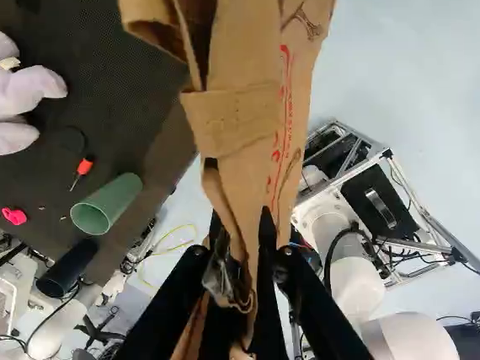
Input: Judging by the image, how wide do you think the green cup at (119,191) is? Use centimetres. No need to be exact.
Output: Around 8cm
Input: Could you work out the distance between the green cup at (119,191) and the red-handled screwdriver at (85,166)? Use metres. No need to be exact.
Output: Around 0.16m
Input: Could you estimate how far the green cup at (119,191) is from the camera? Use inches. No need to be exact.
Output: Around 20in
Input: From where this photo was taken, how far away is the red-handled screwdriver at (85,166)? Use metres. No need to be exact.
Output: Around 0.57m
